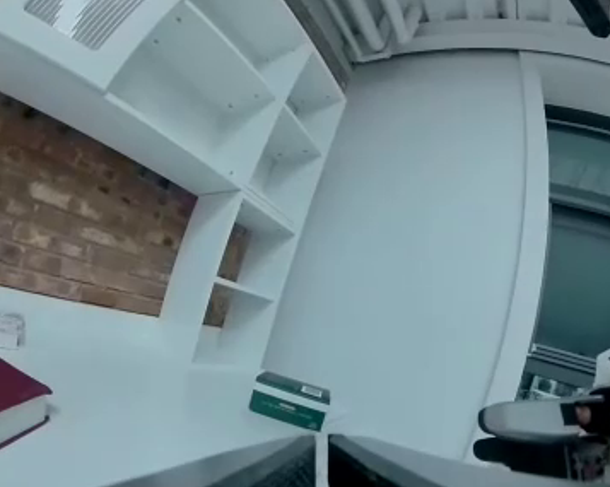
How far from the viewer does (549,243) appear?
947 mm

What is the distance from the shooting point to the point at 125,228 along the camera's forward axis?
28.51 inches

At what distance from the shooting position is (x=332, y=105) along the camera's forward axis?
3.584 ft

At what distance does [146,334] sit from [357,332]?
759 mm

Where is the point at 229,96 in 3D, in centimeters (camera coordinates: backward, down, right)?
(-81.8, -48.2, -24.0)

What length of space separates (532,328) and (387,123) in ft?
3.77

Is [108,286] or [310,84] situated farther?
[310,84]

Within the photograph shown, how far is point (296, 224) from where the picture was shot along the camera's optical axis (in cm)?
93.1

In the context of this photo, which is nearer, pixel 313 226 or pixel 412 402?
pixel 412 402

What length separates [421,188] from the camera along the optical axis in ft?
3.50

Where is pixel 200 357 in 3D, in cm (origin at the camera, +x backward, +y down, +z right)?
(-69.3, 32.9, -32.0)

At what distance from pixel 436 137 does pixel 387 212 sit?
1.470ft

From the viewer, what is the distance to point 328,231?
3.999 feet

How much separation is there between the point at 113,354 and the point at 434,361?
96.8 centimetres

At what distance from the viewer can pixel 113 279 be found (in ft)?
2.27

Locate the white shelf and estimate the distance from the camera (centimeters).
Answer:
(202, 134), 84.8 centimeters

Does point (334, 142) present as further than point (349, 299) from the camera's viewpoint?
Yes

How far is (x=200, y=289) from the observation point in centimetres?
65.9
